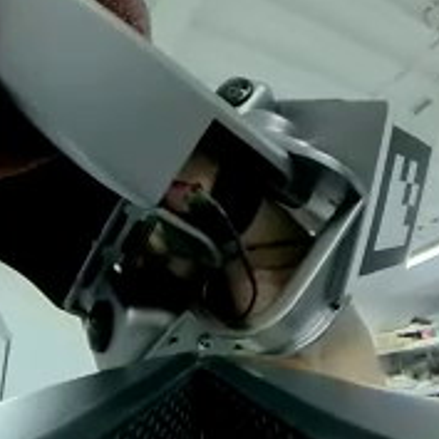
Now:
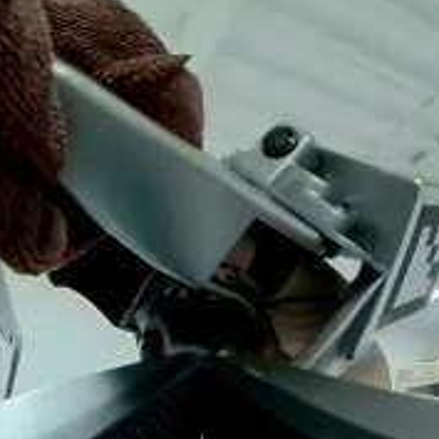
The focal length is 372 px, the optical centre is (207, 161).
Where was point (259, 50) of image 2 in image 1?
[204, 68]
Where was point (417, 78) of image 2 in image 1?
[352, 88]
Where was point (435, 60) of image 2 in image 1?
[367, 73]
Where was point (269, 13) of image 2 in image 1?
[210, 38]
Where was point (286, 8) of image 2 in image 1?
[226, 33]
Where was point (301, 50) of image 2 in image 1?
[242, 68]
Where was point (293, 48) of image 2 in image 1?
[235, 66]
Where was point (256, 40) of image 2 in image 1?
[201, 60]
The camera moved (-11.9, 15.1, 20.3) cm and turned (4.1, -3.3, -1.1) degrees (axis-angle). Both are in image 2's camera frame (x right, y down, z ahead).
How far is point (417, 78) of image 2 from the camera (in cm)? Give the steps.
Match in image 1: (352, 88)
Lens distortion: too large to triangulate
Estimated depth ≈ 151.8 cm
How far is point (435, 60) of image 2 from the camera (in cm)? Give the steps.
Match in image 1: (367, 73)
Lens distortion: too large to triangulate
Estimated depth ≈ 142.8 cm
